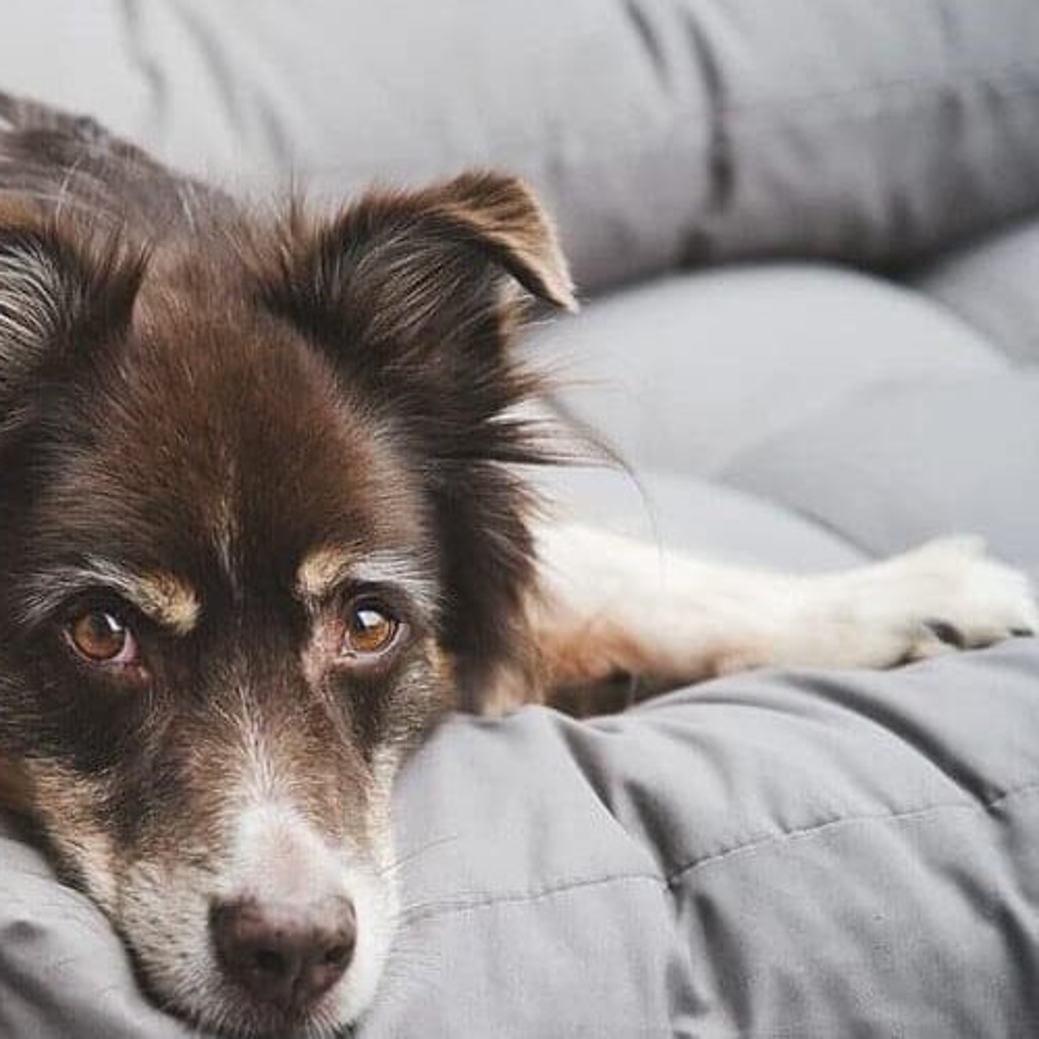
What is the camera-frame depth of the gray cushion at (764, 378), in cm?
139.6
